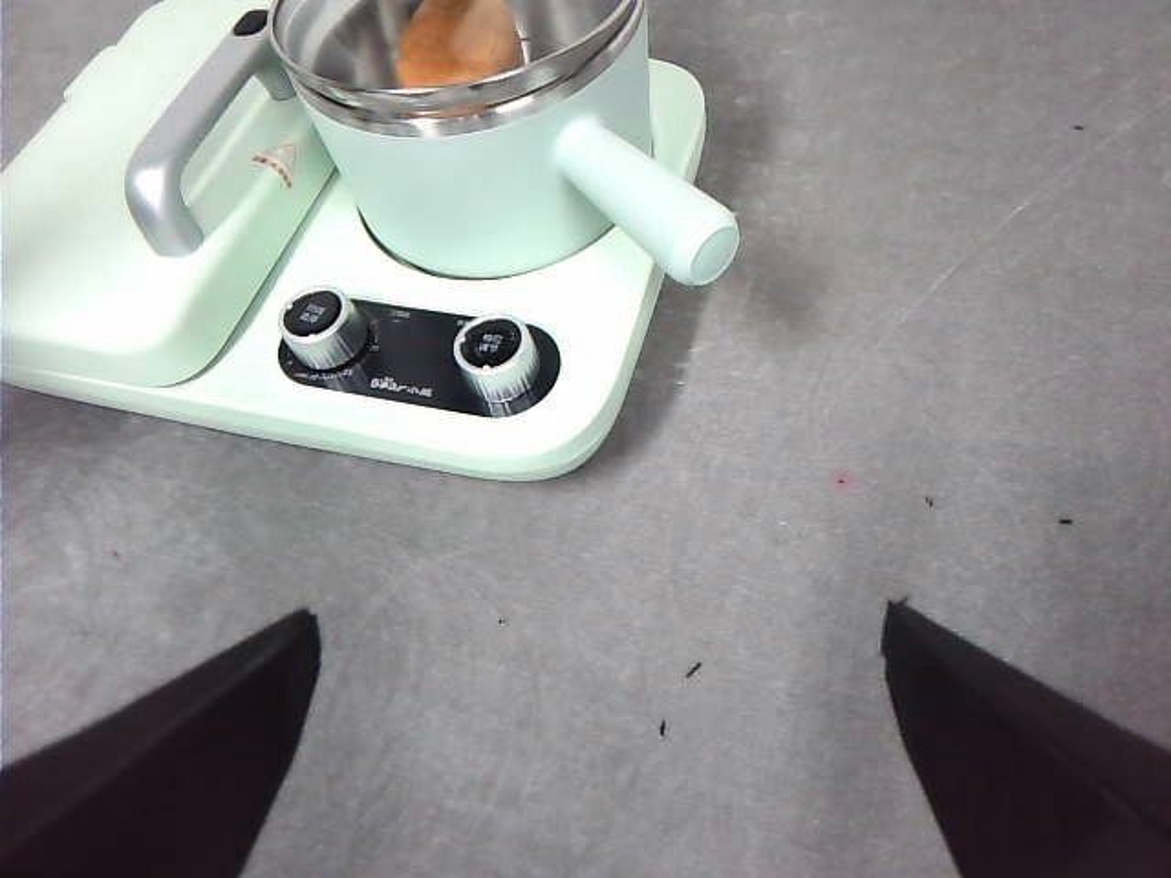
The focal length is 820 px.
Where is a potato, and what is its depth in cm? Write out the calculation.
Location: (458, 41)
Edges: (397, 44), (520, 44)
Size in the image = 520 − 397 = 123 px
True size ≈ 5.3 cm
Distance = focal length × true size ÷ size in the image = 820 × 5.3 ÷ 123 = 35.3 cm
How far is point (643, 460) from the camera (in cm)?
38.8
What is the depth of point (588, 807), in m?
0.31
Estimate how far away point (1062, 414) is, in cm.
36.8
